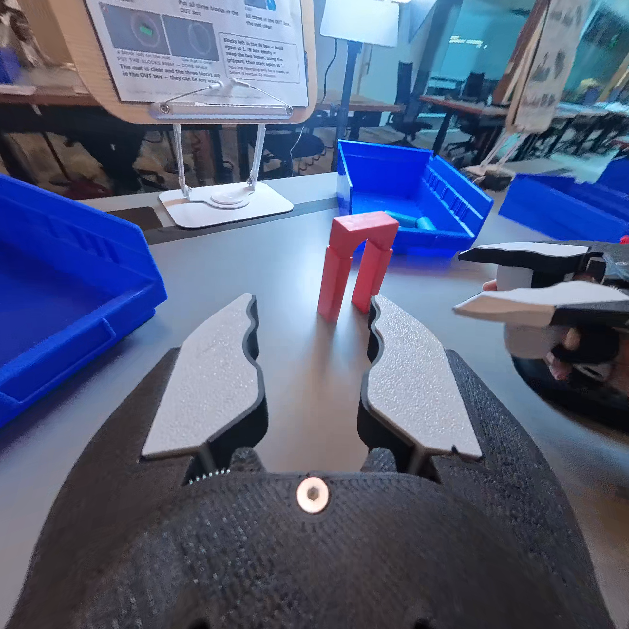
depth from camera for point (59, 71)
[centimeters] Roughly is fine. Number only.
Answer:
134
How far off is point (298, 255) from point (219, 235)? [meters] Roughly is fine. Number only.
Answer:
0.14
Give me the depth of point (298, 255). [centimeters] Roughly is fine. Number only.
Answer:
42
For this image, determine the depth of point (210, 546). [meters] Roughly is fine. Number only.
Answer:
0.04
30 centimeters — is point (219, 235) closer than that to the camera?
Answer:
no
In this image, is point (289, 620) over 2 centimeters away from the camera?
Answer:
yes
